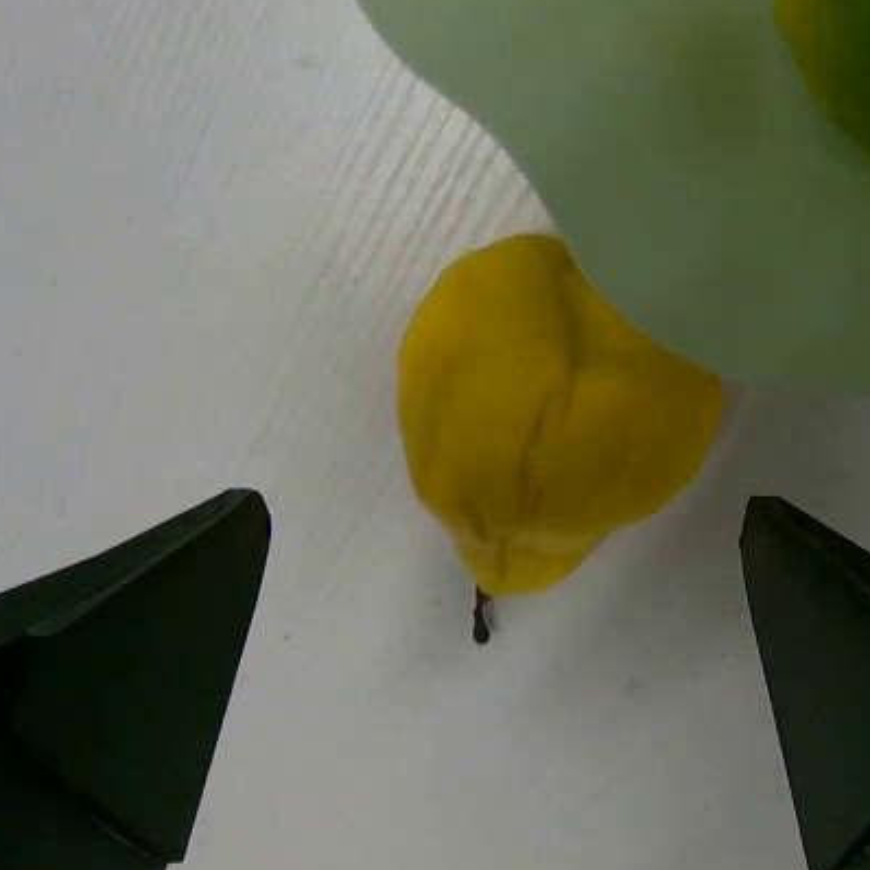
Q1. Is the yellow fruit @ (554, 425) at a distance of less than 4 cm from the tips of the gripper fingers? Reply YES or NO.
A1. YES.

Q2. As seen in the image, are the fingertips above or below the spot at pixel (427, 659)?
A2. Above.

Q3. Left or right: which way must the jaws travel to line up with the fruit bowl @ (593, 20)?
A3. right

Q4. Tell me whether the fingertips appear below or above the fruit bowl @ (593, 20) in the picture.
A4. Below.

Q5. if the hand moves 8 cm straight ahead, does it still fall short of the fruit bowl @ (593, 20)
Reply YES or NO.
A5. NO.

